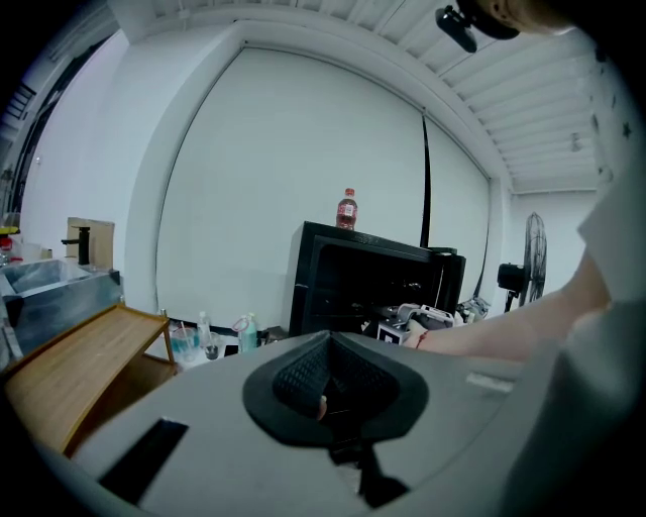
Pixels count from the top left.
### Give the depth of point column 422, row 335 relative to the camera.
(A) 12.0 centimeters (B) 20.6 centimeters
(B) 20.6 centimeters

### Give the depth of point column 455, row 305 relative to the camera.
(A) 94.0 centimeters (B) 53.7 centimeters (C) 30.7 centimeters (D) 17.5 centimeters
(C) 30.7 centimeters

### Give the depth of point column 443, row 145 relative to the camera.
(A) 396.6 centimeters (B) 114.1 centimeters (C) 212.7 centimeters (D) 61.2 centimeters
(B) 114.1 centimeters

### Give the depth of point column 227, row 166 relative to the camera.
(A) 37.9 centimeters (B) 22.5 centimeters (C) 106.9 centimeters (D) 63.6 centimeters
(D) 63.6 centimeters

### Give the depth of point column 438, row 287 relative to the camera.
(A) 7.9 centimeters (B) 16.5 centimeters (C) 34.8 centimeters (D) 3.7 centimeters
(C) 34.8 centimeters

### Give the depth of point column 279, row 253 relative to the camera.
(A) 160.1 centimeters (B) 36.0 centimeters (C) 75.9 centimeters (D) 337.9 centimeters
(C) 75.9 centimeters

